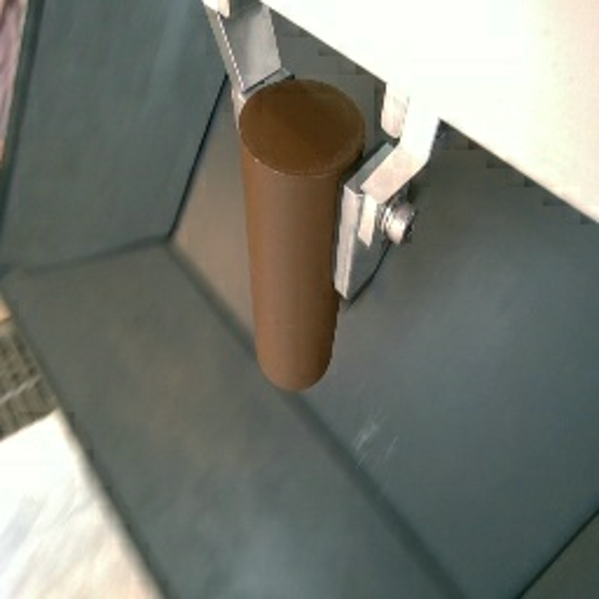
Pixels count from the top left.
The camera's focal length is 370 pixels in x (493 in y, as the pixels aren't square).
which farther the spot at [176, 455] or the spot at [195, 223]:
The spot at [195, 223].
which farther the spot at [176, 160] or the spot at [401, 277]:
The spot at [176, 160].
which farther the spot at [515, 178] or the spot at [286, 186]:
The spot at [515, 178].
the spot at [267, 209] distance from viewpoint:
0.123 metres.
